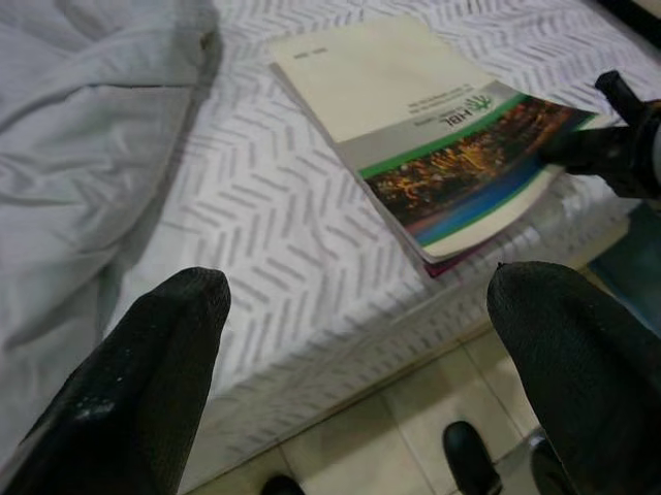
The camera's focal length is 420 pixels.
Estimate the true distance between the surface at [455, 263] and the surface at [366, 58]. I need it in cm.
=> approximately 24.4 cm
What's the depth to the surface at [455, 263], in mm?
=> approximately 344 mm
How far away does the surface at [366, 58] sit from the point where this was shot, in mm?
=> approximately 440 mm
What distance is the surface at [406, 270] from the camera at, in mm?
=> approximately 338 mm
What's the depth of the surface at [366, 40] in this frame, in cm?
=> approximately 45.6 cm
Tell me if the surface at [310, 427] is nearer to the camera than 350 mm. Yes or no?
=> no
